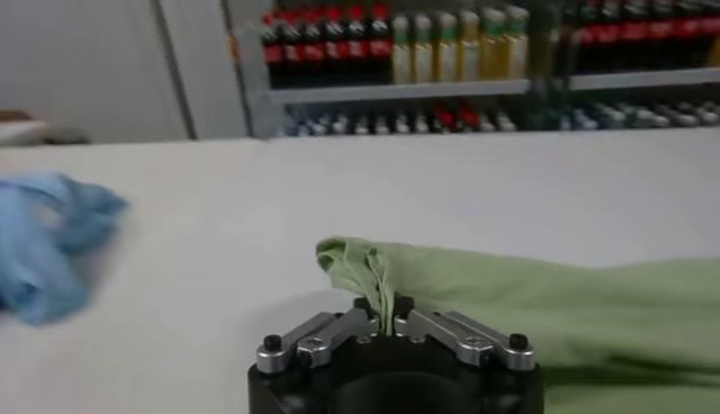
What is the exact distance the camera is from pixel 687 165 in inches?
17.29

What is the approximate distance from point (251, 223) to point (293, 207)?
0.048 meters

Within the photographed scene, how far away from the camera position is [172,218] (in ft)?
1.291

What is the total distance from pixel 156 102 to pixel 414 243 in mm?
2141

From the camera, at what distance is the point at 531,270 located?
0.926ft

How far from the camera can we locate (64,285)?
27.4cm

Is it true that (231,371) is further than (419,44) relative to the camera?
No

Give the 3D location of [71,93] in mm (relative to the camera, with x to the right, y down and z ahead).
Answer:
(-1597, -657, 2031)

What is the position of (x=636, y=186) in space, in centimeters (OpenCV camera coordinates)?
(30.7, -3.0, 40.9)

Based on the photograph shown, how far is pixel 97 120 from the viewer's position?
210.5 cm

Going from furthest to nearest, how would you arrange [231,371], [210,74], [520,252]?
[210,74]
[520,252]
[231,371]

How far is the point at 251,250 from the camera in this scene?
0.341 m

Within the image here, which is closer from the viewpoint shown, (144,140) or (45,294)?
(45,294)

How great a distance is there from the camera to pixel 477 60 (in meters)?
1.193

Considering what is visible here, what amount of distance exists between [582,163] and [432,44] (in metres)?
0.881

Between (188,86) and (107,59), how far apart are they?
43.5cm

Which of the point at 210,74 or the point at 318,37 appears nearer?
the point at 318,37

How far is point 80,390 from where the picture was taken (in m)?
0.225

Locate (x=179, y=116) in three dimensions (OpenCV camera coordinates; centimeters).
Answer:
(-100.5, -53.6, 205.0)

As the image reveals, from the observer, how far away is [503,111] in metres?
1.399

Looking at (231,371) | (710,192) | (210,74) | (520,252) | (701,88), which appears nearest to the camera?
(231,371)

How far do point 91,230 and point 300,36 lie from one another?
1053mm

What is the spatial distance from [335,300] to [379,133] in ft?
3.634
